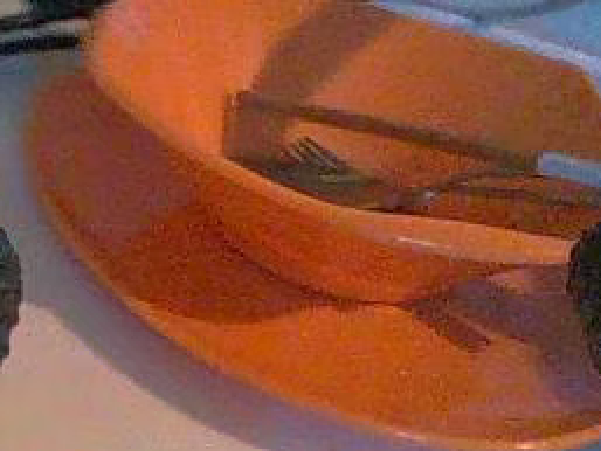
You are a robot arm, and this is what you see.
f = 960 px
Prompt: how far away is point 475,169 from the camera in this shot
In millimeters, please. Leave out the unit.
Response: 324

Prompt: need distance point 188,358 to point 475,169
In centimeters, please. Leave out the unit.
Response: 12.2

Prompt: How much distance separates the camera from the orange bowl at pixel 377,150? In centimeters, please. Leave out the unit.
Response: 34.9

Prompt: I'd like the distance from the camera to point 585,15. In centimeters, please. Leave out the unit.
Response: 48.0

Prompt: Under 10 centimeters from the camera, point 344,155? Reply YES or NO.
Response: NO.

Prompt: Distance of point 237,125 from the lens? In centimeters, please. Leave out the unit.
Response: 35.5

